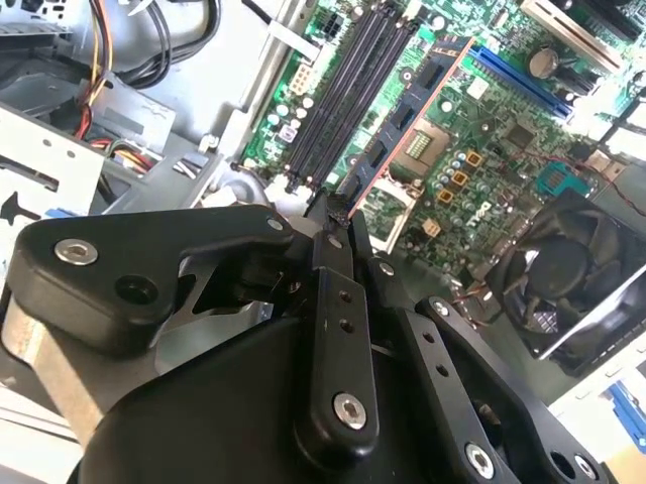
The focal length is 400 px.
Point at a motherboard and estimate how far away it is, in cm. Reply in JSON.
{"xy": [546, 81], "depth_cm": 29.6}
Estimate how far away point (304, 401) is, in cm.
6.4
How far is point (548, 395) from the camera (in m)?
0.247
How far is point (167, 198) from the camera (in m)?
0.239
